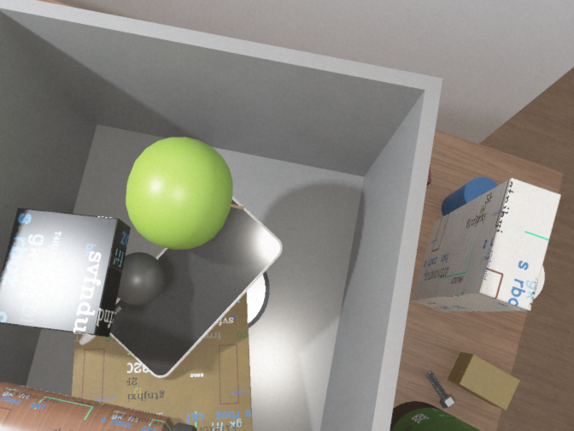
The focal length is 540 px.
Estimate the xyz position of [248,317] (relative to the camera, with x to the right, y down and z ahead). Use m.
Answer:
(-0.035, 0.093, 0.493)

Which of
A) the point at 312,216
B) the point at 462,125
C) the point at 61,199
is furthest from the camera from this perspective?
the point at 462,125

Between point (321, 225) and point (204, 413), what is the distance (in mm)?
212

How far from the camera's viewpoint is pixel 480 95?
0.808 meters

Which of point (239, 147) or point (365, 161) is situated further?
point (239, 147)

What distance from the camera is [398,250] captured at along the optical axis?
0.329 m

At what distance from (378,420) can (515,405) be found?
1.109 metres

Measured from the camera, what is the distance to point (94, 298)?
0.359 m

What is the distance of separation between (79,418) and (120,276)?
97 millimetres

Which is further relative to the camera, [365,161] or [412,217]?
[365,161]

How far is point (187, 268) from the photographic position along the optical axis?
0.428 meters

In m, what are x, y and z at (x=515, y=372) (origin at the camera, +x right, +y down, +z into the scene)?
(0.529, 0.363, 1.273)

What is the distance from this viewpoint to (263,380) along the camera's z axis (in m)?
0.518

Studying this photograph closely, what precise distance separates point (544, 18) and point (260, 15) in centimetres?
38.5

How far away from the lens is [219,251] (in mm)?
429

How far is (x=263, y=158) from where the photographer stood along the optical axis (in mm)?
558

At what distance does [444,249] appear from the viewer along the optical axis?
48.4cm
